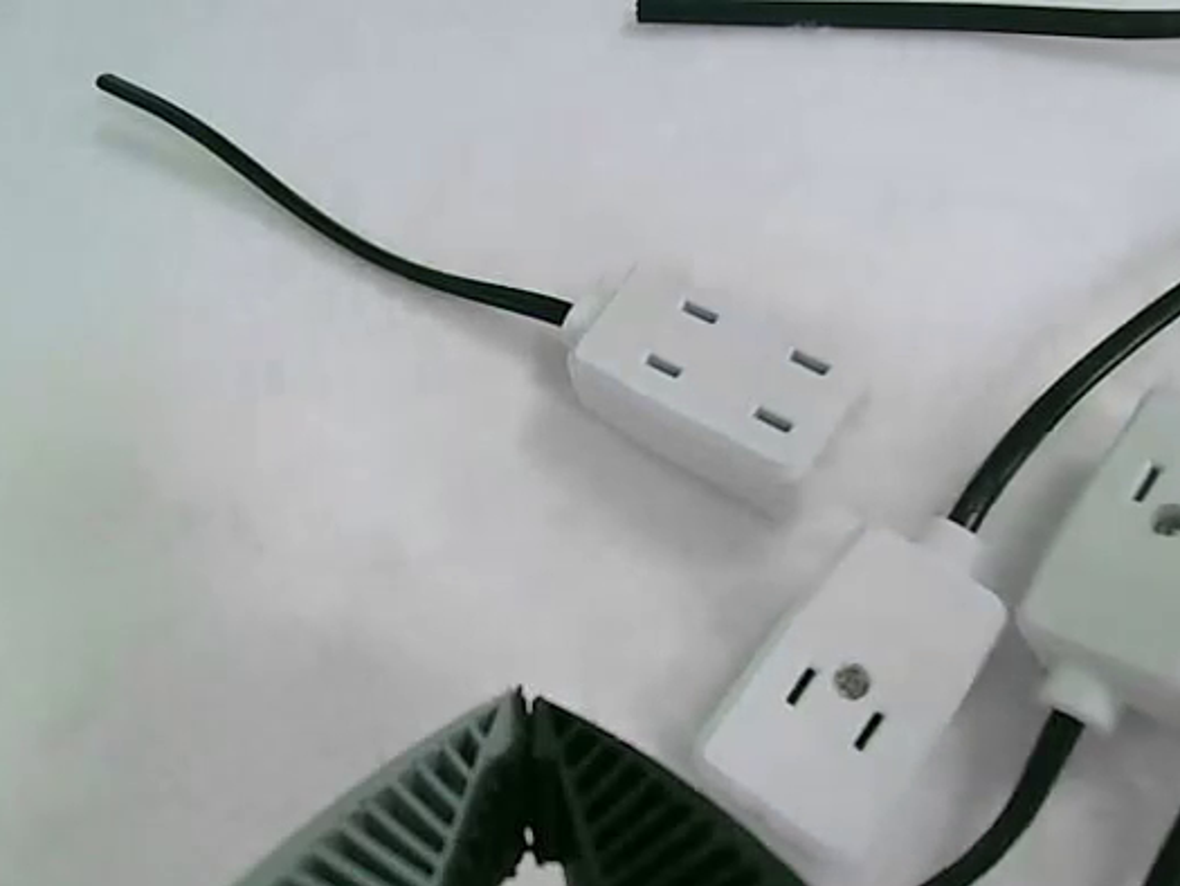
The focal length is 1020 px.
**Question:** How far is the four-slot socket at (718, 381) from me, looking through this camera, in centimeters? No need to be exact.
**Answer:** 16 cm

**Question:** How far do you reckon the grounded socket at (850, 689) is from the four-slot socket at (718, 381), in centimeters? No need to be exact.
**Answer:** 5 cm

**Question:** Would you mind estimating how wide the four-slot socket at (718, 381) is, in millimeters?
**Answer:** 25 mm

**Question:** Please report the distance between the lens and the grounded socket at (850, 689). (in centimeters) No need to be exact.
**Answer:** 14 cm

